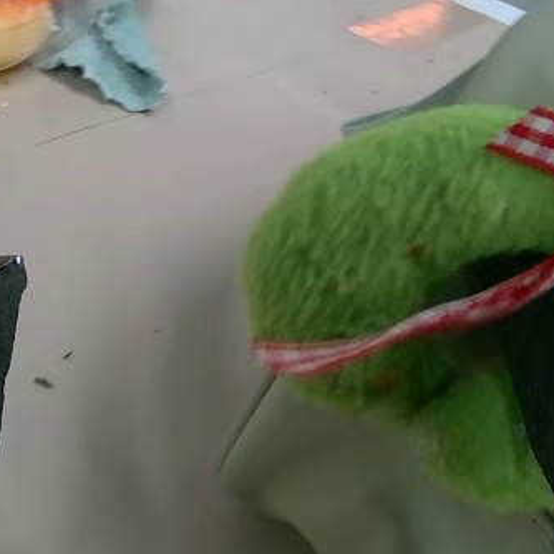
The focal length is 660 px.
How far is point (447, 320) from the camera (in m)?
0.09
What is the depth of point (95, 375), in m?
0.21
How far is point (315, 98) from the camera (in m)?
0.42
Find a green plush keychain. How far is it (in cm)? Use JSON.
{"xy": [369, 238], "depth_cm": 8.8}
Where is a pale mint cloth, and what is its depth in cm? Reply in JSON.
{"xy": [100, 42], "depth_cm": 37.4}
